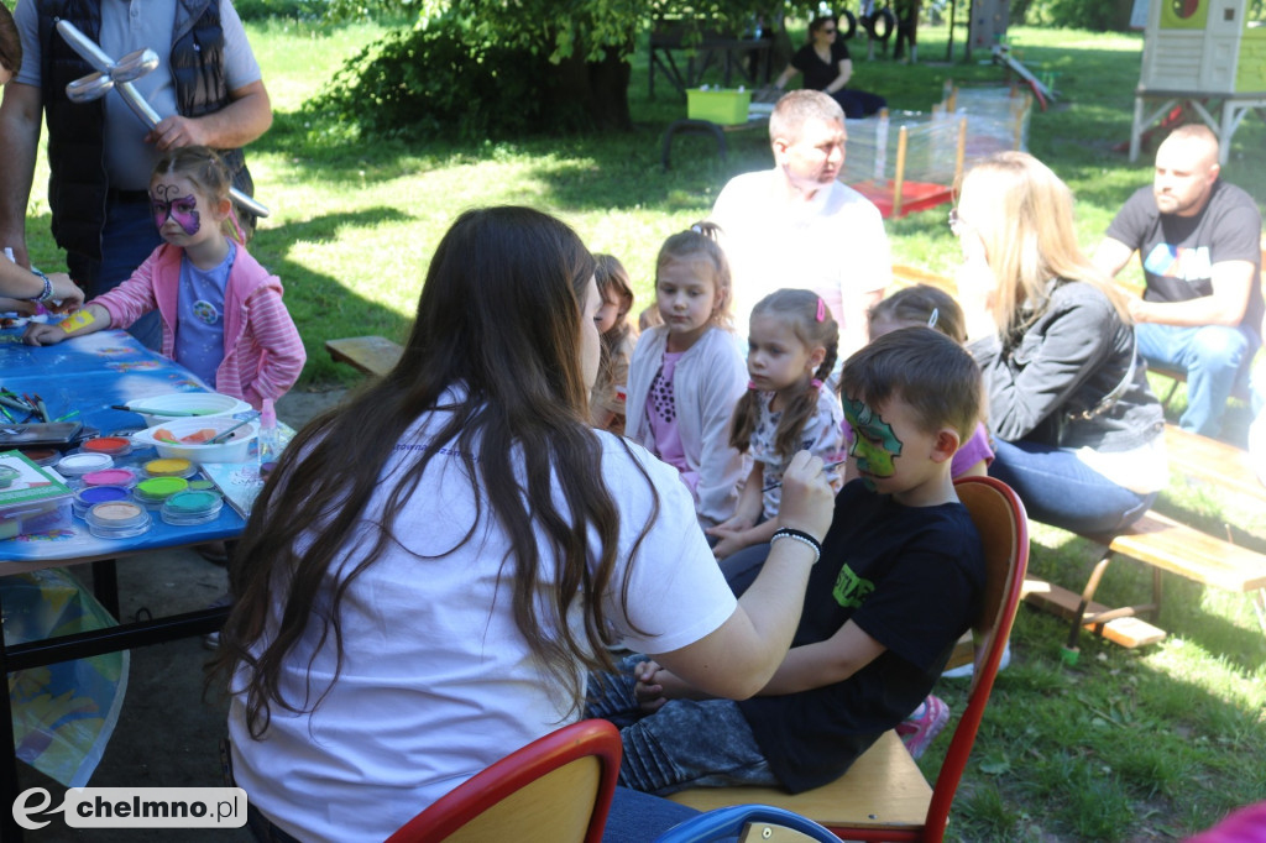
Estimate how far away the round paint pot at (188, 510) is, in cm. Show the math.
Endpoints: (160, 507), (222, 507)
Actual span ≈ 10.9 cm
Span in the image = 222 - 160 = 62 px
Focal length ≈ 1140 px
Depth = focal length * actual span / span in the image = 1140 * 10.9 / 62 = 200.4 cm
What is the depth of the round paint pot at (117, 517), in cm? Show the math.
Endpoints: (85, 522), (150, 516)
Actual span ≈ 11.2 cm
Span in the image = sqrt((150 - 85)^2 + (522 - 516)^2) = 65 px
Depth = focal length * actual span / span in the image = 1140 * 11.2 / 65 = 196.4 cm
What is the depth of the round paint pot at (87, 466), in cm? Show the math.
Endpoints: (56, 470), (111, 456)
Actual span ≈ 10.8 cm
Span in the image = sqrt((111 - 56)^2 + (470 - 456)^2) = 57 px
Depth = focal length * actual span / span in the image = 1140 * 10.8 / 57 = 216.0 cm
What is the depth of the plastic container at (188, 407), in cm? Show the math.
Endpoints: (130, 412), (237, 399)
Actual span ≈ 24.1 cm
Span in the image = sqrt((237 - 130)^2 + (412 - 399)^2) = 108 px
Depth = focal length * actual span / span in the image = 1140 * 24.1 / 108 = 254.4 cm
